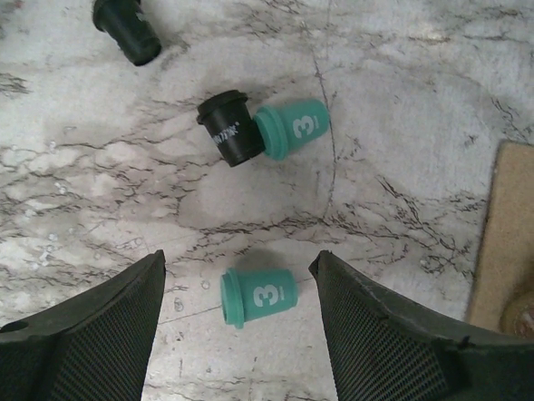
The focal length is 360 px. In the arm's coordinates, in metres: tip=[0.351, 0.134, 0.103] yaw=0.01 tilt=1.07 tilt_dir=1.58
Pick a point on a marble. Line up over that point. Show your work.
Marble: at (87, 167)
Spot straight below the gripper: (237, 270)
Offset right in the picture ~ -0.105 m
Offset up in the picture ~ 0.072 m
Picture right, in the arm's axes = (cos(yaw), sin(yaw)) = (cos(0.01), sin(0.01)) = (1.000, 0.010)
Picture up, in the arm's axes = (-sin(yaw), cos(yaw)) = (-0.010, 1.000)
Move = offset right * picture right + offset up * picture up = -0.105 * (1.000, 0.010) + 0.072 * (-0.010, 1.000) = (-0.106, 0.071) m
Goal = tip + move = (0.351, 0.134) + (-0.106, 0.071) = (0.245, 0.205) m
Distance to move = sqrt((-0.106)**2 + 0.071**2) = 0.128 m
Lined up already (within 0.02 m)? 0.128 >= 0.02, so no
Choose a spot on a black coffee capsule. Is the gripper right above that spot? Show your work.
Black coffee capsule: at (224, 115)
Spot straight below the gripper: (237, 270)
Offset right in the picture ~ -0.008 m
Offset up in the picture ~ 0.094 m
Picture right, in the arm's axes = (cos(yaw), sin(yaw)) = (cos(0.01), sin(0.01)) = (1.000, 0.010)
Picture up, in the arm's axes = (-sin(yaw), cos(yaw)) = (-0.010, 1.000)
Move = offset right * picture right + offset up * picture up = -0.008 * (1.000, 0.010) + 0.094 * (-0.010, 1.000) = (-0.009, 0.094) m
Goal = tip + move = (0.351, 0.134) + (-0.009, 0.094) = (0.342, 0.228) m
Distance to move = sqrt((-0.009)**2 + 0.094**2) = 0.094 m
Lined up (within 0.02 m)? 0.094 >= 0.02, so no
